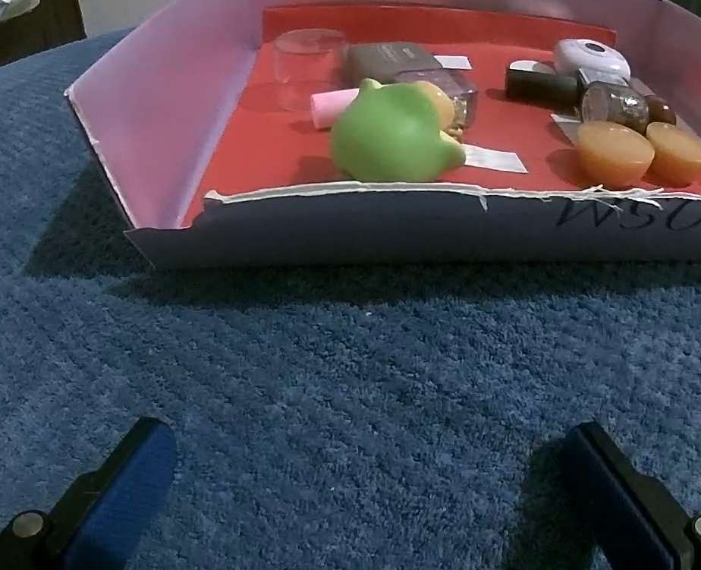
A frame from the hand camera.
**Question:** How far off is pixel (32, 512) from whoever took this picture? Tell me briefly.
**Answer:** By my estimate, pixel (32, 512) is 6.4 centimeters from the camera.

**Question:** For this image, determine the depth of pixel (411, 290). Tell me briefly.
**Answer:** In camera coordinates, pixel (411, 290) has a depth of 14.4 centimeters.

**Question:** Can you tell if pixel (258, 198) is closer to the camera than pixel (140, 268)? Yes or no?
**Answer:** Yes.

